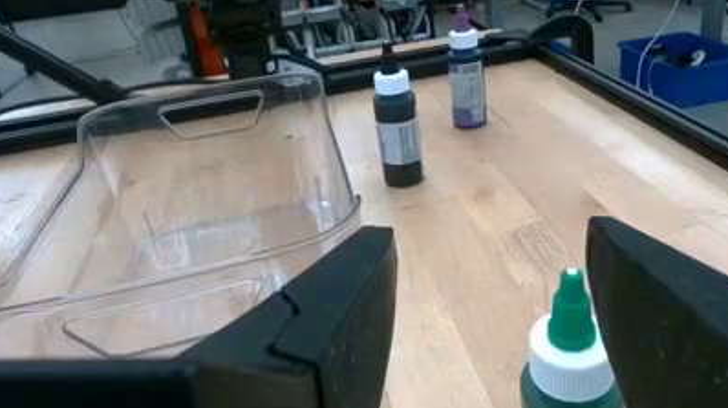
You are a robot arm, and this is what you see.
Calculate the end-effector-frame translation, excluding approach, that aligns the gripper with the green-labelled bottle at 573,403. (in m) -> 0.030 right / 0.079 down
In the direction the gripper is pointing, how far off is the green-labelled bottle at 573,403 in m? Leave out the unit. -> 0.040
